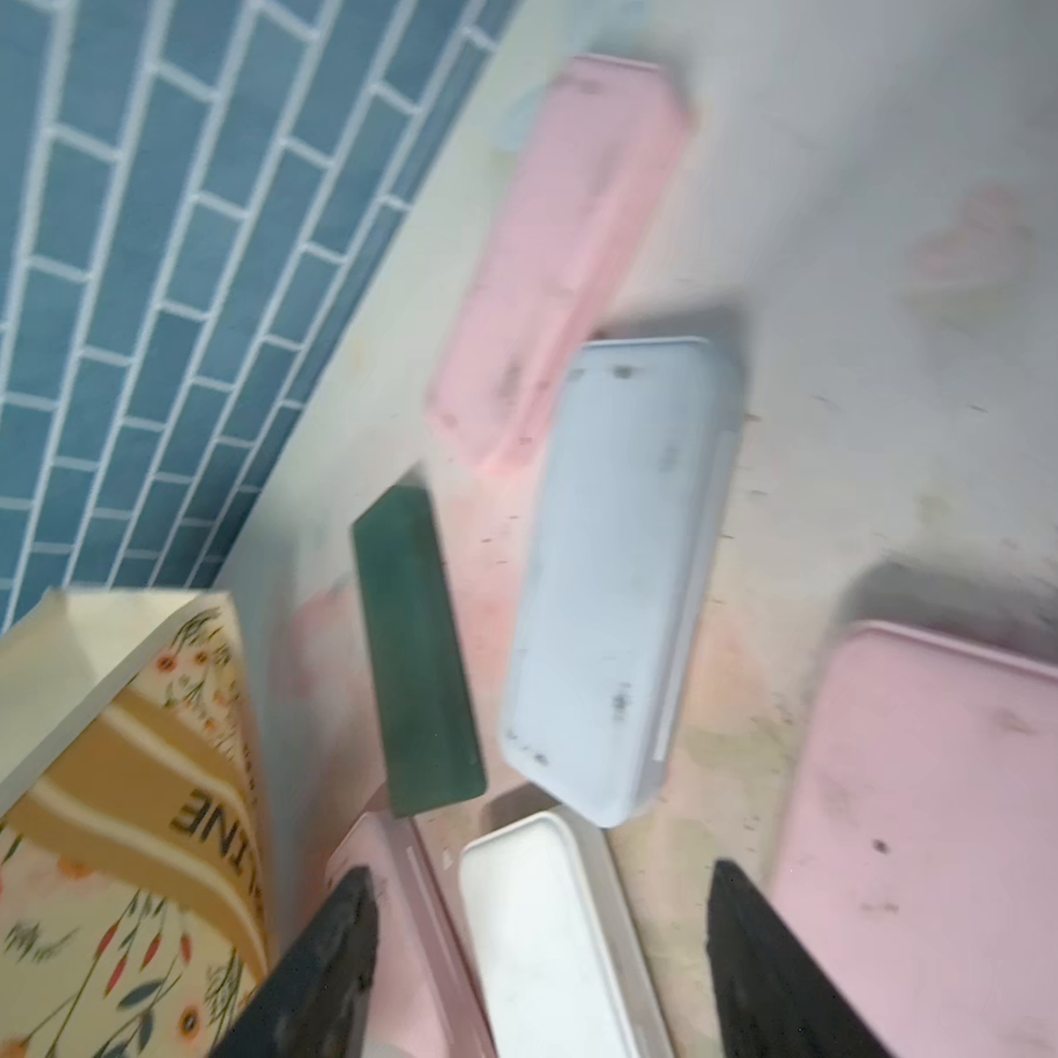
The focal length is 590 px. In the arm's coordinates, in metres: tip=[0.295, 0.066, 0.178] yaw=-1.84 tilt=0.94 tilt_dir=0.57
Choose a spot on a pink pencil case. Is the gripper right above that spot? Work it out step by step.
Pink pencil case: pixel (608, 137)
Where the gripper would land: (852, 744)
Gap right in the picture ~ -0.089 m
Gap up in the picture ~ 0.252 m
Picture right, in the arm's axes = (cos(yaw), sin(yaw)) = (cos(-1.84), sin(-1.84)) = (-0.266, -0.964)
Picture up, in the arm's axes = (-sin(yaw), cos(yaw)) = (0.964, -0.266)
Move = gap right * picture right + gap up * picture up = -0.089 * (-0.266, -0.964) + 0.252 * (0.964, -0.266) = (0.267, 0.019) m
New position = tip + move = (0.295, 0.066) + (0.267, 0.019) = (0.562, 0.085) m
Distance to move = sqrt(0.267**2 + 0.019**2) = 0.268 m
Lined up (within 0.02 m)? 0.268 >= 0.02, so no
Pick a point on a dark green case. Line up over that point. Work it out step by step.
Dark green case: pixel (432, 751)
Where the gripper would land: (852, 744)
Gap right in the picture ~ -0.224 m
Gap up in the picture ~ -0.035 m
Picture right, in the arm's axes = (cos(yaw), sin(yaw)) = (cos(-1.84), sin(-1.84)) = (-0.266, -0.964)
Picture up, in the arm's axes = (-sin(yaw), cos(yaw)) = (0.964, -0.266)
Move = gap right * picture right + gap up * picture up = -0.224 * (-0.266, -0.964) + (-0.035) * (0.964, -0.266) = (0.026, 0.225) m
New position = tip + move = (0.295, 0.066) + (0.026, 0.225) = (0.321, 0.291) m
Distance to move = sqrt(0.026**2 + 0.225**2) = 0.226 m
Lined up already (within 0.02 m)? 0.226 >= 0.02, so no
